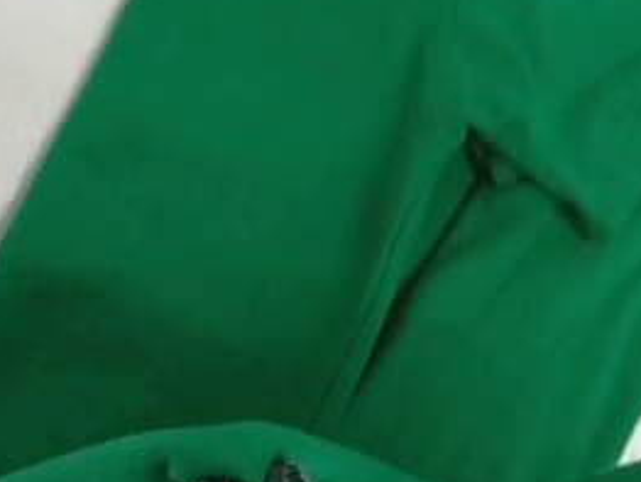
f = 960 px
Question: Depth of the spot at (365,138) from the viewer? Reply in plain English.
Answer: About 279 mm from the camera.

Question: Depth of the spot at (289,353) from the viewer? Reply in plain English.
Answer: About 274 mm from the camera.

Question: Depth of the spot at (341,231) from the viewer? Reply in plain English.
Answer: About 277 mm from the camera.

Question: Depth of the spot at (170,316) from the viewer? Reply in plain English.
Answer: About 261 mm from the camera.

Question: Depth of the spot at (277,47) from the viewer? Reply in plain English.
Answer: About 267 mm from the camera.

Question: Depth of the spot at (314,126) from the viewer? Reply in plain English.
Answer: About 273 mm from the camera.

